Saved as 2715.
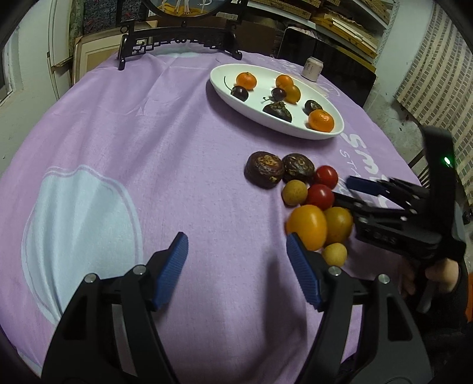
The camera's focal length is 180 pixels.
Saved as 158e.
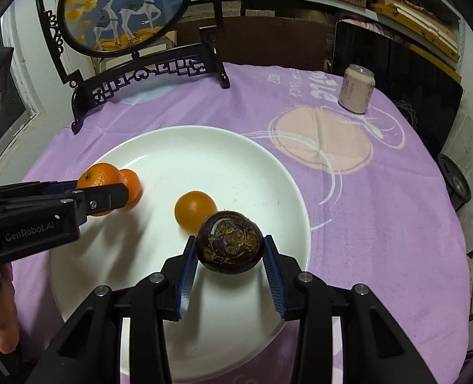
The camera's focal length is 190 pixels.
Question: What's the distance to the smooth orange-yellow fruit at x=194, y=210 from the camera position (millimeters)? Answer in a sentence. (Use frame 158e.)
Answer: The camera is separated from the smooth orange-yellow fruit at x=194, y=210 by 148 mm.

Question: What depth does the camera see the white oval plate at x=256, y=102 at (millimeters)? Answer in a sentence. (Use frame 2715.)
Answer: The distance from the camera to the white oval plate at x=256, y=102 is 280 mm.

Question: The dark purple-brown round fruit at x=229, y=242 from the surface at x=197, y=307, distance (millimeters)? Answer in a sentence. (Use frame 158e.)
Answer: The direct distance between the dark purple-brown round fruit at x=229, y=242 and the surface at x=197, y=307 works out to 73 mm.

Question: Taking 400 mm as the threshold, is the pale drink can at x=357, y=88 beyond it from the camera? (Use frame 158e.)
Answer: no

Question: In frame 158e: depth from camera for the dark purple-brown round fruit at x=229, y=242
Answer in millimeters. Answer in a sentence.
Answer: The distance from the camera to the dark purple-brown round fruit at x=229, y=242 comes out to 105 mm.

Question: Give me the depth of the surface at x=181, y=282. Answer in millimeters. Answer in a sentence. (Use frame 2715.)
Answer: The range from the camera to the surface at x=181, y=282 is 108 mm.

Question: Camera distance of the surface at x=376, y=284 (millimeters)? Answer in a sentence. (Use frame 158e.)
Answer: The distance from the camera to the surface at x=376, y=284 is 130 mm.

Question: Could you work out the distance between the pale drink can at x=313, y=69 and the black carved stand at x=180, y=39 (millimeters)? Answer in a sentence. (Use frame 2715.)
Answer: The pale drink can at x=313, y=69 and the black carved stand at x=180, y=39 are 457 mm apart.

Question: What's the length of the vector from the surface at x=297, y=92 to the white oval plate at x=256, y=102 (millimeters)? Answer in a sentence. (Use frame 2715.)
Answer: The distance of the surface at x=297, y=92 from the white oval plate at x=256, y=102 is about 93 mm.

